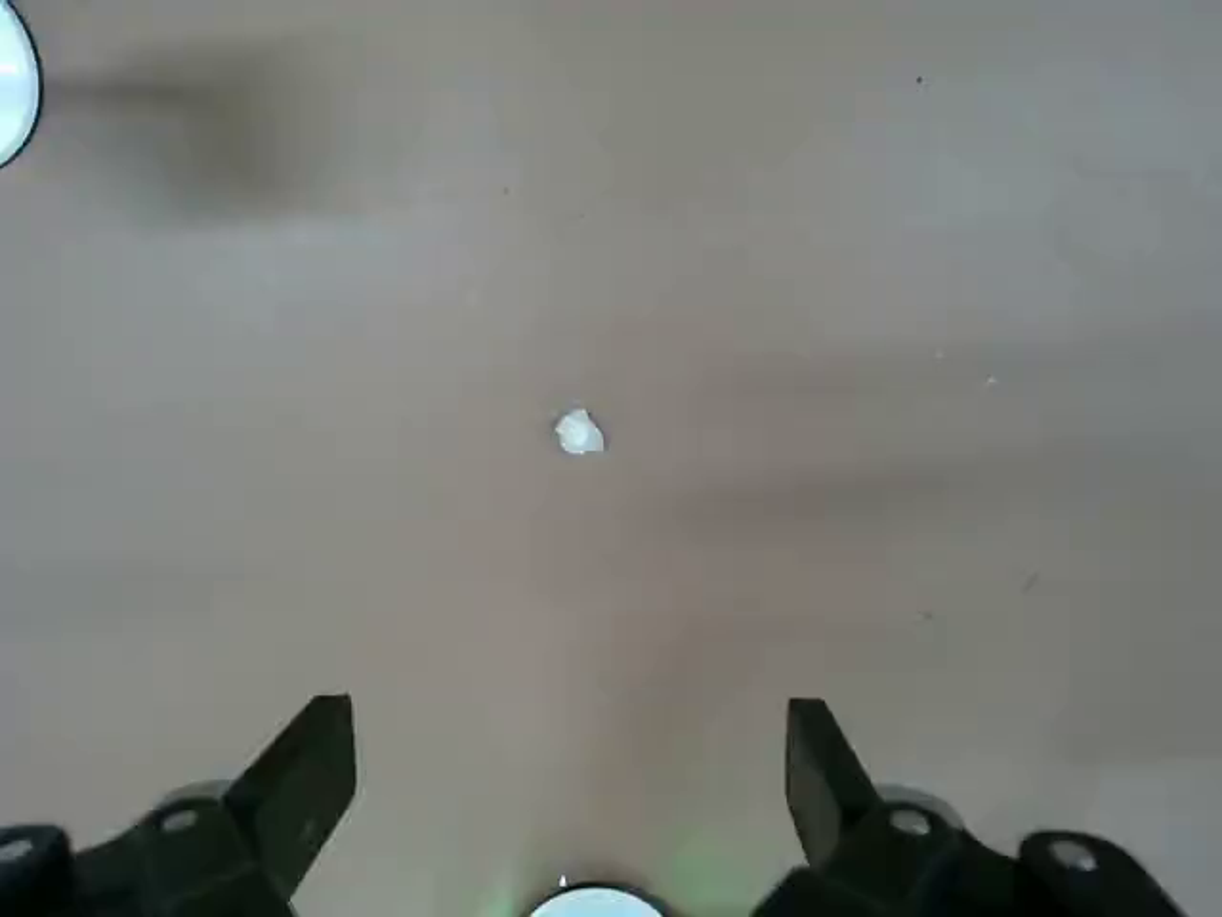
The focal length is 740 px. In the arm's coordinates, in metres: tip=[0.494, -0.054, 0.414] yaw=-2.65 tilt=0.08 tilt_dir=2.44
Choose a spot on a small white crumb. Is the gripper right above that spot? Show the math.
Small white crumb: at (581, 432)
Where the gripper would land: (595, 425)
Gap right in the image ≈ -0.012 m
Gap up in the image ≈ -0.005 m
Image right, in the arm's axes = (cos(yaw), sin(yaw)) = (cos(-2.65), sin(-2.65)) = (-0.882, -0.472)
Image up, in the arm's axes = (-sin(yaw), cos(yaw)) = (0.472, -0.882)
Move = gap right · image right + gap up · image up = -0.012 · (-0.882, -0.472) + (-0.005) · (0.472, -0.882) = (0.008, 0.010) m
Target = tip + move = (0.494, -0.054) + (0.008, 0.010) = (0.502, -0.044) m
Distance to move = √(0.008² + 0.010²) = 0.013 m
Lined up (within 0.02 m)? 0.013 < 0.02, so yes
